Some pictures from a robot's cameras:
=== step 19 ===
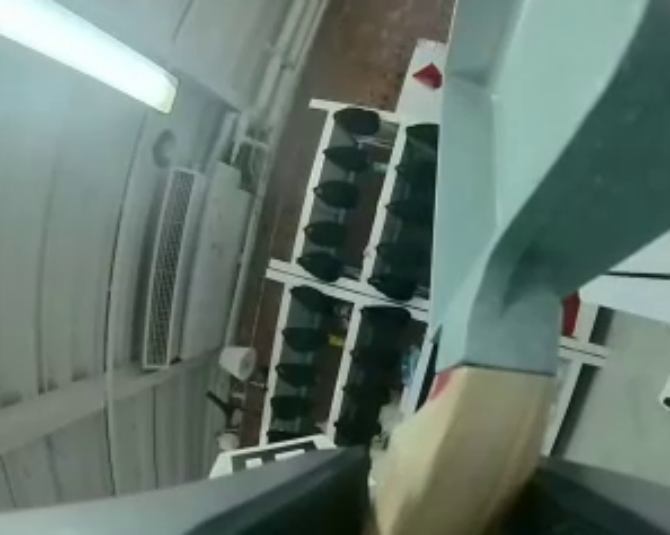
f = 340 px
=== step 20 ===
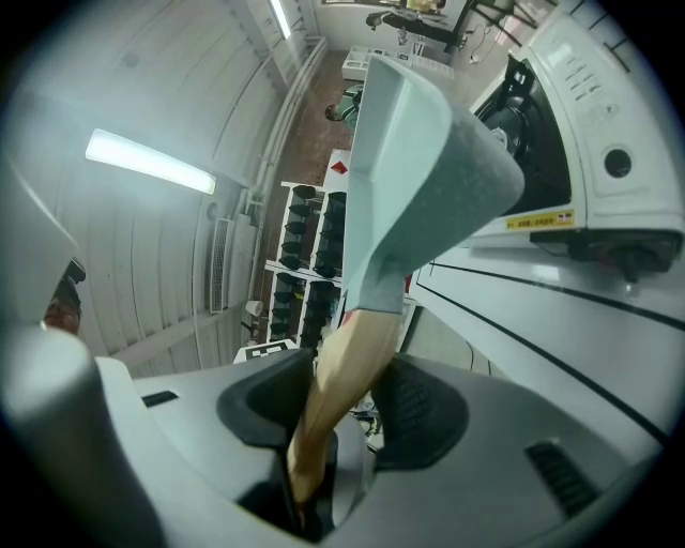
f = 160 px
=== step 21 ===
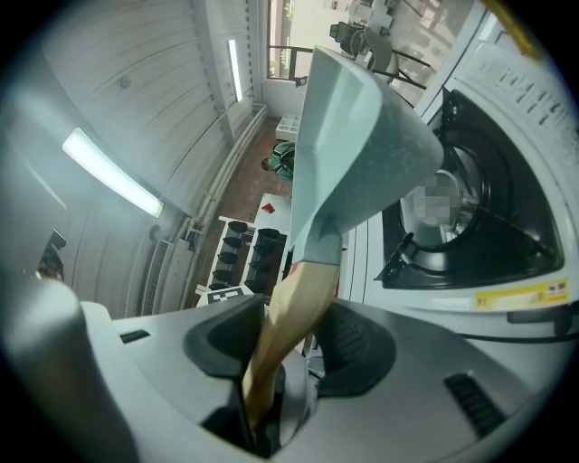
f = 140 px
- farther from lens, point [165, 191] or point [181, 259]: point [181, 259]
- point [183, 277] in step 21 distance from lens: 1.81 metres
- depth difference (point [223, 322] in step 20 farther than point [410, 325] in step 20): 0.33 metres
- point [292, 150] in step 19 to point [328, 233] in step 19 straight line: 1.11 metres
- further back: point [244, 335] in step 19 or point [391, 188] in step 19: point [244, 335] in step 19
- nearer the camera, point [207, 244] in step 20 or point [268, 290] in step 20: point [207, 244] in step 20
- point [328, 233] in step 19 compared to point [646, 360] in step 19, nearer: point [646, 360] in step 19
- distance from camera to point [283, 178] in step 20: 2.29 metres
